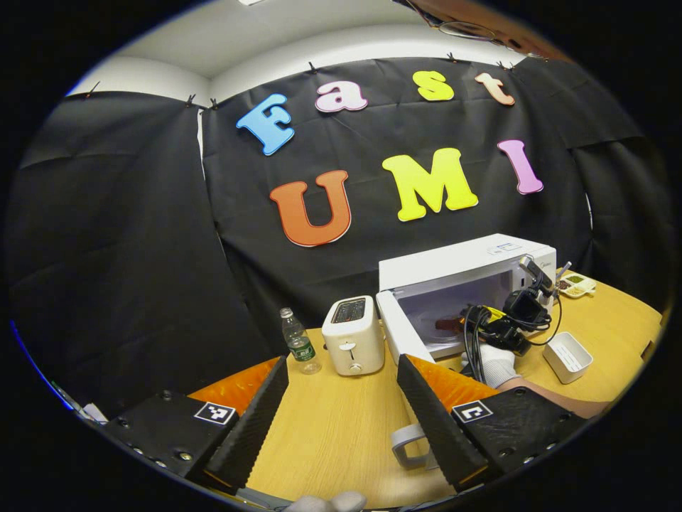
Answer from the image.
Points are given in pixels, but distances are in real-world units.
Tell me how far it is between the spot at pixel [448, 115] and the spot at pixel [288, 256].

Going straight from the spot at pixel [448, 115] to the spot at pixel [288, 256] covers 37.1 inches.

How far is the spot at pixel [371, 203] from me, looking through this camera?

The spot at pixel [371, 203] sits 31.4 inches from the camera.

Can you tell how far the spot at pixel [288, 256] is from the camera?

From the viewpoint of this photo, the spot at pixel [288, 256] is 32.6 inches away.

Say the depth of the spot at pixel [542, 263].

Seen from the camera, the spot at pixel [542, 263] lies at a depth of 12.8 inches.

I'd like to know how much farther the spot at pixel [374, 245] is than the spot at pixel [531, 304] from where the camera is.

The additional distance from the camera to the spot at pixel [374, 245], beyond the spot at pixel [531, 304], is 22.3 inches.

